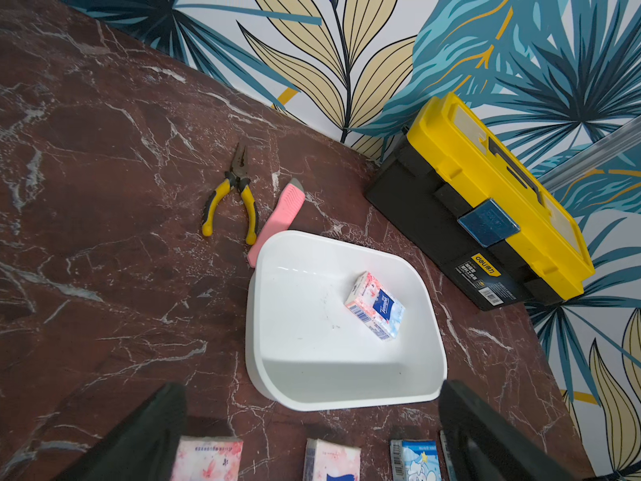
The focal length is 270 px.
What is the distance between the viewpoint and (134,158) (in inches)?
12.15

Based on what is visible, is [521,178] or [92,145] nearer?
[92,145]

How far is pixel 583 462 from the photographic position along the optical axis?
49.8 centimetres

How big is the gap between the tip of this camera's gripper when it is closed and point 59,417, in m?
0.222

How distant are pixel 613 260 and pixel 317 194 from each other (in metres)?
0.656

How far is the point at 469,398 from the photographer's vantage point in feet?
0.270

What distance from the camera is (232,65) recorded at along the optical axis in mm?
457

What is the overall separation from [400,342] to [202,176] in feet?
1.121

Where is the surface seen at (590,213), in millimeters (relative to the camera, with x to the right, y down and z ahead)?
(627, -59, 646)

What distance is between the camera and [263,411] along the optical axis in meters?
0.263

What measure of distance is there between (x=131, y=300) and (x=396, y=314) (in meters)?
0.311

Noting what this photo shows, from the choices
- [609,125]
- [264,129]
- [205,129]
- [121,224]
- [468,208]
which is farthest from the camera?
[609,125]

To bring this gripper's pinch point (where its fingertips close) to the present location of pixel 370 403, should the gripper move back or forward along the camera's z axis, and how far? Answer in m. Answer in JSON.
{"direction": "forward", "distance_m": 0.158}

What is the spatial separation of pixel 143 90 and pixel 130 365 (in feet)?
1.084

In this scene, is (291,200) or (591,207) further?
(591,207)

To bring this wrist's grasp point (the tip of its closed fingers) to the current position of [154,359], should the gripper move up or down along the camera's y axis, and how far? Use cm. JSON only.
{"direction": "down", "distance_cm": 4.9}

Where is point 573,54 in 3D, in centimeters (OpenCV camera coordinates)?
(44.8, -30.9, 49.1)

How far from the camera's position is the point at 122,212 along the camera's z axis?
10.83 inches

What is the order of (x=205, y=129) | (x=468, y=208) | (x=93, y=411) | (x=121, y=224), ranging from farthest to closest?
(x=468, y=208), (x=205, y=129), (x=121, y=224), (x=93, y=411)

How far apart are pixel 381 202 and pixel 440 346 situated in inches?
9.85

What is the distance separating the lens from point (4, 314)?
0.198 meters

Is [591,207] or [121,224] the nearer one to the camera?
[121,224]

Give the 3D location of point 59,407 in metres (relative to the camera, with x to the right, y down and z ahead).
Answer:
(-0.193, 0.115, 0.193)

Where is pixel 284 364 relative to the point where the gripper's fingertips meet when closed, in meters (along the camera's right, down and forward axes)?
(-0.036, 0.076, 0.196)

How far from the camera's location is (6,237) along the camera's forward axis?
0.218 meters

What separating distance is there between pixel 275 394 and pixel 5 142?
33.7 cm

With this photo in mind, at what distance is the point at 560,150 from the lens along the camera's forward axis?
661mm
